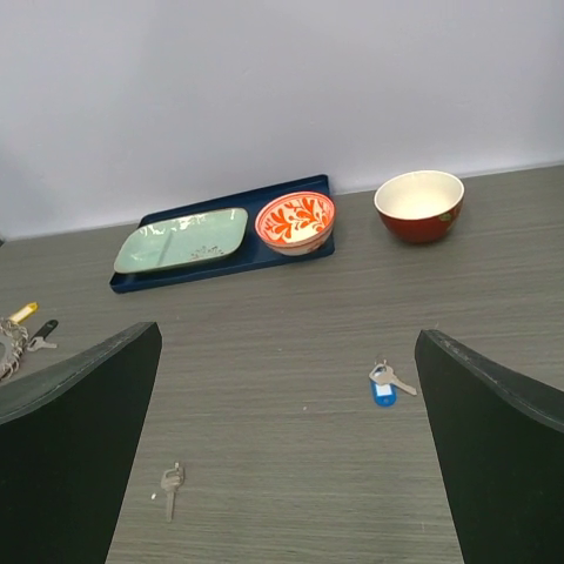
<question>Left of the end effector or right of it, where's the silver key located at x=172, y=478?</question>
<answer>left</answer>
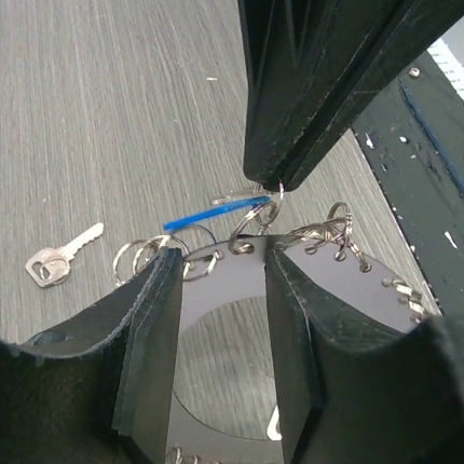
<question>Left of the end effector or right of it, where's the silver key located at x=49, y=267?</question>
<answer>left</answer>
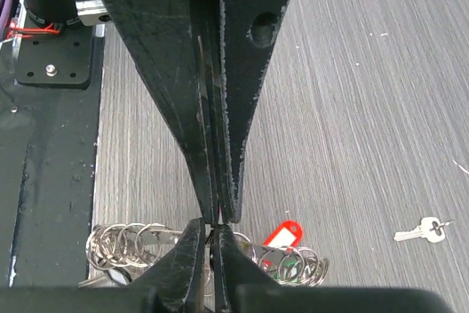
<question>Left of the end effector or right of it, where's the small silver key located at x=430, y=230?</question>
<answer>right</answer>
